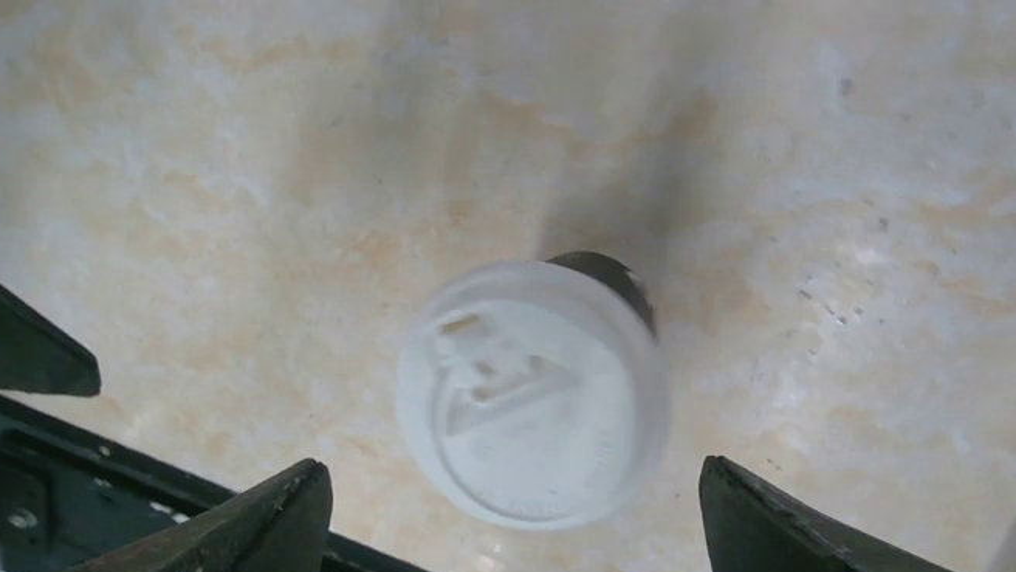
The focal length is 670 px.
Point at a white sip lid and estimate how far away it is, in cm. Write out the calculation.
Position in the image: (530, 386)
Opposite edges: (398, 396), (668, 396)
Size in the image = 668 - 398 = 270 px
Physical size ~ 8.5 cm
Depth = focal length * physical size / size in the image = 670 * 8.5 / 270 = 21.1 cm
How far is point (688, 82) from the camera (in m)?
0.27
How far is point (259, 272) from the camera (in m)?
0.35
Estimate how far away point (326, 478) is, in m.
0.14
